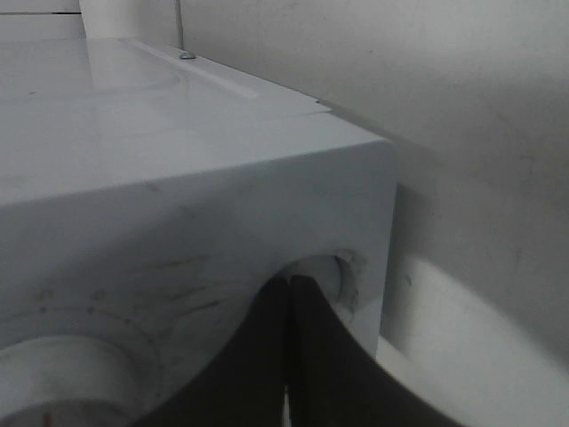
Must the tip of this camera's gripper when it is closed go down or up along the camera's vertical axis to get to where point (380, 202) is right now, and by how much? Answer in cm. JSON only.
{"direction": "up", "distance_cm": 3.0}

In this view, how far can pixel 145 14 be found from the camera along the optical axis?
0.379 metres

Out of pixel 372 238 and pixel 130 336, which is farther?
pixel 372 238

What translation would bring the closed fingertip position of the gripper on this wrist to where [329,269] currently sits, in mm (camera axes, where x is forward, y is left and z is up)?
(-3, -12, 12)

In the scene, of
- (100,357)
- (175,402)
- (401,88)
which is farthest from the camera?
(401,88)

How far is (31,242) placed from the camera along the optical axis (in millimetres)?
79

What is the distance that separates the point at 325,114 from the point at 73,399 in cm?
9.5

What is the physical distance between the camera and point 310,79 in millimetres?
180

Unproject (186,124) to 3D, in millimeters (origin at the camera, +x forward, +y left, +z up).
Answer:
(121, 27, 20)

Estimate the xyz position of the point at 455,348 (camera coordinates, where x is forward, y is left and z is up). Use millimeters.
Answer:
(137, -52, -46)

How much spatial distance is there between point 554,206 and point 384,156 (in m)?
0.040

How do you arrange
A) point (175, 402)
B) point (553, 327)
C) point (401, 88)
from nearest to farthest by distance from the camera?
1. point (175, 402)
2. point (553, 327)
3. point (401, 88)

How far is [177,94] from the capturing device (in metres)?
0.153

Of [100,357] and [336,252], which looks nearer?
[100,357]

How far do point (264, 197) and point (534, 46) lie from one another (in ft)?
0.224

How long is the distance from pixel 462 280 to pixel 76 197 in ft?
0.343

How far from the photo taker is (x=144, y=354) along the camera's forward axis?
0.099 meters

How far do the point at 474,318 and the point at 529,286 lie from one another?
0.073ft

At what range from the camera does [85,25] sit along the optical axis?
67.8cm

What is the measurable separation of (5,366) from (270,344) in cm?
4.7

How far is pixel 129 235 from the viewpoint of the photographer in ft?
0.288

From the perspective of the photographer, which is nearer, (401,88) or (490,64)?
(490,64)

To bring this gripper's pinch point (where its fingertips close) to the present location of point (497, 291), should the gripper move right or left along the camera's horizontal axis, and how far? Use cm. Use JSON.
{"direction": "right", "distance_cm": 5.7}

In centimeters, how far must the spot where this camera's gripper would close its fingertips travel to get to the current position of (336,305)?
1.5

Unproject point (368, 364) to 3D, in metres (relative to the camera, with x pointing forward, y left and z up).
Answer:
(0.077, -0.015, -0.029)

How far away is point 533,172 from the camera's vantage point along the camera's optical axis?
104 millimetres

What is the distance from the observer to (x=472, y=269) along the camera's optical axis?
12.6 centimetres
